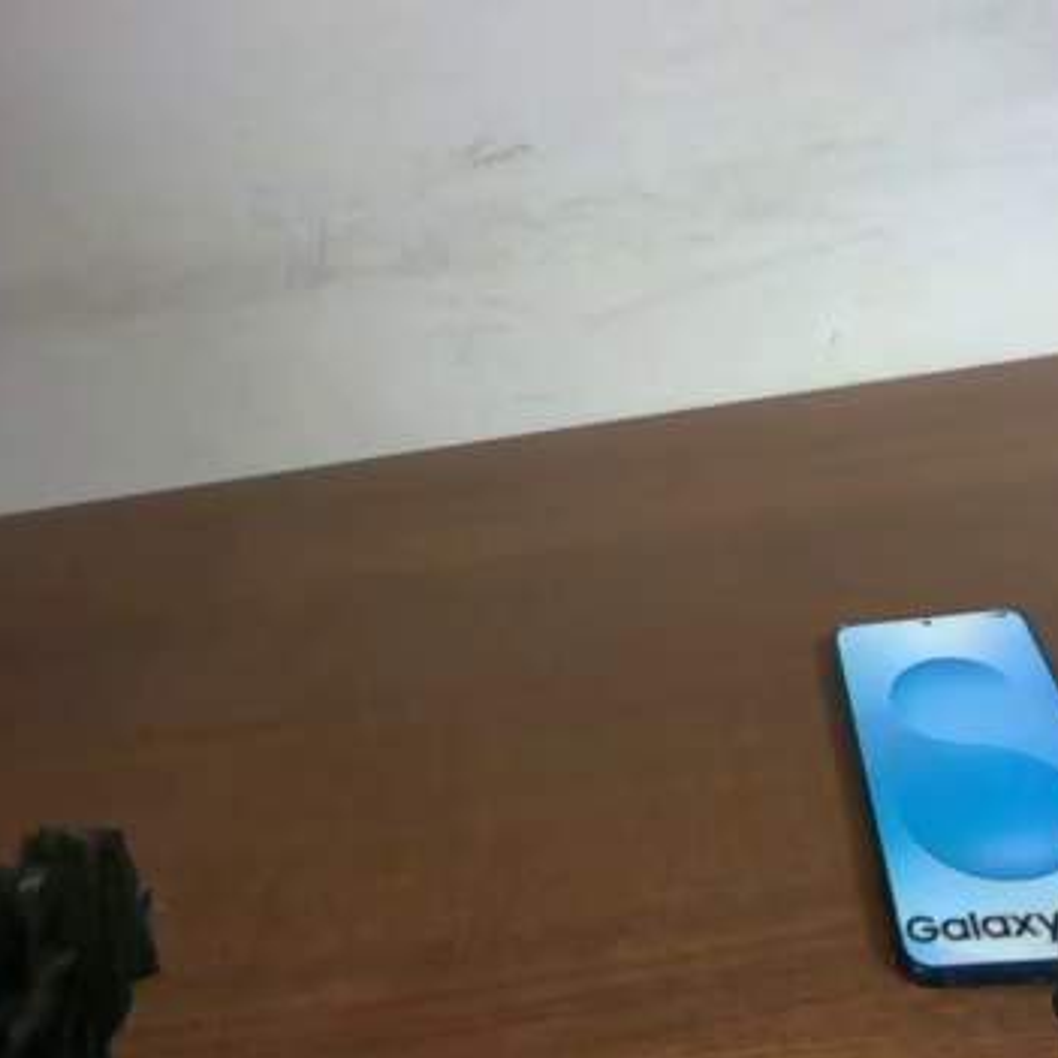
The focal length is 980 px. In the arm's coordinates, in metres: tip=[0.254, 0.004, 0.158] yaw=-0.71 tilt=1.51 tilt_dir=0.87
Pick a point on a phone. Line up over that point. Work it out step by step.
Phone: at (990, 785)
Going straight down, the gripper lands: below the image
Error right in the image ~ 0.093 m
Error up in the image ~ 0.168 m
Image right, in the arm's axes = (cos(yaw), sin(yaw)) = (cos(-0.71), sin(-0.71)) = (0.758, -0.652)
Image up, in the arm's axes = (-sin(yaw), cos(yaw)) = (0.652, 0.758)
Move = error right * image right + error up * image up = 0.093 * (0.758, -0.652) + 0.168 * (0.652, 0.758) = (0.180, 0.067) m
Target = tip + move = (0.254, 0.004) + (0.180, 0.067) = (0.434, 0.071) m
Distance to move = sqrt(0.180**2 + 0.067**2) = 0.192 m
Lined up before moving (within 0.02 m)? 0.192 >= 0.02, so no
